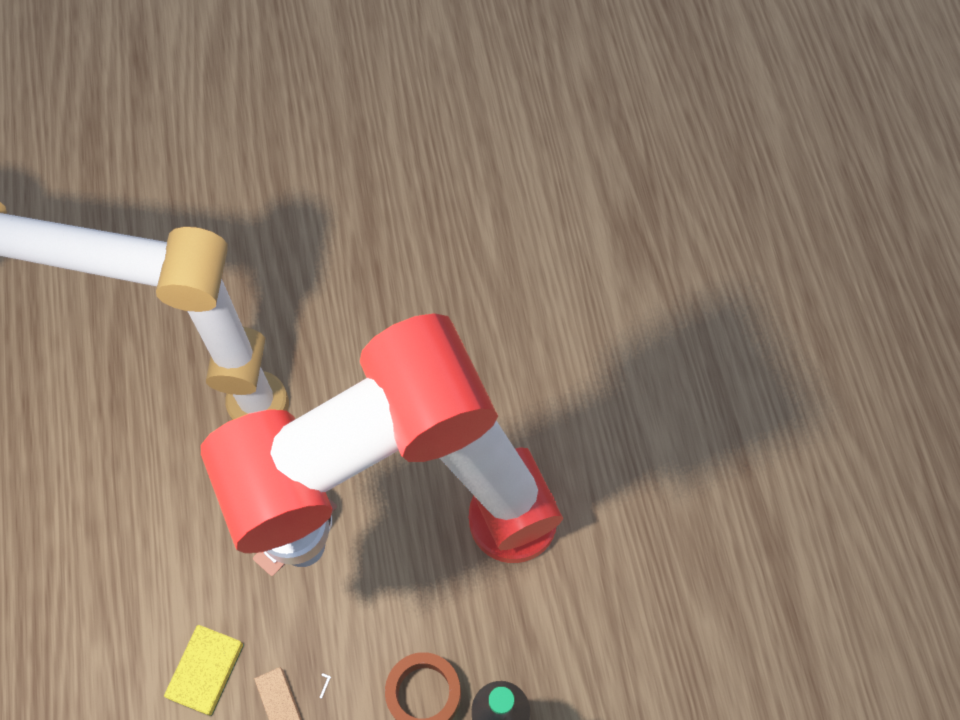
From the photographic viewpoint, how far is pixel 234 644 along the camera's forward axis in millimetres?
1647

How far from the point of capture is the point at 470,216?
6.446 ft

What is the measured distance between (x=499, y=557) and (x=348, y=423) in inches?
25.51

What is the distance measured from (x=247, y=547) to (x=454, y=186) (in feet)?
3.266

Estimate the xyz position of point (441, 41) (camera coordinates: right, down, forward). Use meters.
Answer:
(-0.072, -0.598, 2.118)

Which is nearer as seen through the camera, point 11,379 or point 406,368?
point 406,368

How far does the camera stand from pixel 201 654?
164.1cm

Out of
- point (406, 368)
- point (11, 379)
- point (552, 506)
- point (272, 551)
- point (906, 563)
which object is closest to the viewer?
point (406, 368)

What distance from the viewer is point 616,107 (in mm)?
2054

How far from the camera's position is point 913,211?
1960 mm

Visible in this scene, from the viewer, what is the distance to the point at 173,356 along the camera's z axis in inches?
73.33

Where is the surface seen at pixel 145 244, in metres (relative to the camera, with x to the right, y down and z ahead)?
(-0.418, -0.144, 1.411)

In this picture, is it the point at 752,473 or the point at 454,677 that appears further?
the point at 752,473

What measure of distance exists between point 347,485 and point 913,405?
0.914 meters

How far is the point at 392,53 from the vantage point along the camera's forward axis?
6.916 ft

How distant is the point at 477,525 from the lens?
1.707 metres

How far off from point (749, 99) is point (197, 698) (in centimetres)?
138.5

